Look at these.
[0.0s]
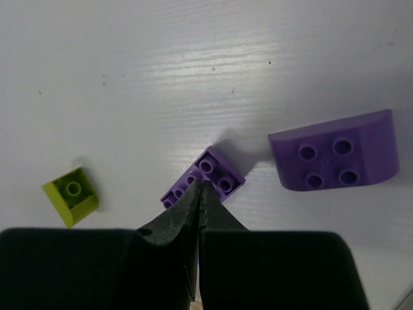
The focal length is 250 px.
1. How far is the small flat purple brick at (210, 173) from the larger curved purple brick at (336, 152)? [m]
0.069 m
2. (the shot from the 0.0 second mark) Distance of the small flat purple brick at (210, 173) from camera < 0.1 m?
no
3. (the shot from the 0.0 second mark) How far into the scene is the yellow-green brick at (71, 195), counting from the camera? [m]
0.229 m
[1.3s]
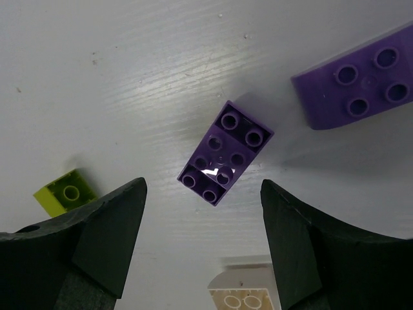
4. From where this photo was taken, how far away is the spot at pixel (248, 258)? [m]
0.196 m
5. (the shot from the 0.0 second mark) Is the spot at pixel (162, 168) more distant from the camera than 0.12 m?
yes
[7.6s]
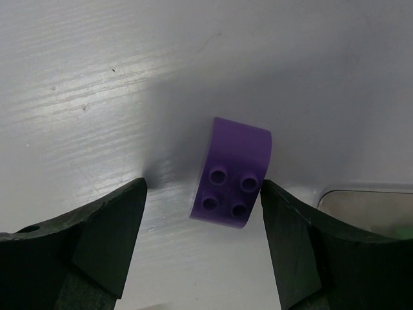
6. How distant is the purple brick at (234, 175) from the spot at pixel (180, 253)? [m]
0.079 m
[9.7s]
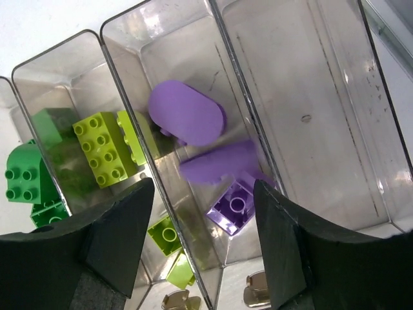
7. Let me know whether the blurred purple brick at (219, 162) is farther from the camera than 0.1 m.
yes
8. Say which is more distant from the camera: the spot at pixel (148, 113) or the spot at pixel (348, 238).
the spot at pixel (148, 113)
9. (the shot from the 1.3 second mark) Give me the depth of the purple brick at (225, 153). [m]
0.147 m
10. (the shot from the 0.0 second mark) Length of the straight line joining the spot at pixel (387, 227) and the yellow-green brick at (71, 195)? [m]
0.244 m
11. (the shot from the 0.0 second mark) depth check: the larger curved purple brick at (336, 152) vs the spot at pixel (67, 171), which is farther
the spot at pixel (67, 171)
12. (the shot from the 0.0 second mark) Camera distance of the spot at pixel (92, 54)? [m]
0.183 m
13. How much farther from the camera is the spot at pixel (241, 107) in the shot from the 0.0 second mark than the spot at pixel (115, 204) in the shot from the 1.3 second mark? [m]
0.047 m
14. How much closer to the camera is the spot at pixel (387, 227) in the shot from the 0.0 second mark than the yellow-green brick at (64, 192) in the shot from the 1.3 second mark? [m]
0.054 m
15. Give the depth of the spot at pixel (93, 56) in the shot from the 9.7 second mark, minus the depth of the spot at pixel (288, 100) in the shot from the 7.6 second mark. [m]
0.080 m
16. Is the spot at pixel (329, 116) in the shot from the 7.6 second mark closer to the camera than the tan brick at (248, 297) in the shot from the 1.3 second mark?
yes
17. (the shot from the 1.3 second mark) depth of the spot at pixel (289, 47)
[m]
0.134 m
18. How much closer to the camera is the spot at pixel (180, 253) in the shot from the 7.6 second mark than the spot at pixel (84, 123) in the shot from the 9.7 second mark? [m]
0.052 m
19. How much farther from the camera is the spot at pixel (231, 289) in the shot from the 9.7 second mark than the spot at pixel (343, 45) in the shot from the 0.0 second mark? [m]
0.098 m
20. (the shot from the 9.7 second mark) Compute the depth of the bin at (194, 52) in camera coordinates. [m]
0.220 m
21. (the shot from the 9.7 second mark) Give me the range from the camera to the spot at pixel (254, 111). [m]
0.163 m
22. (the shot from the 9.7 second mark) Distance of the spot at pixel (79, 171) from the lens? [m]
0.220 m
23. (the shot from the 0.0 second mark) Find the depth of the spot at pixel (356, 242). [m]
0.156 m
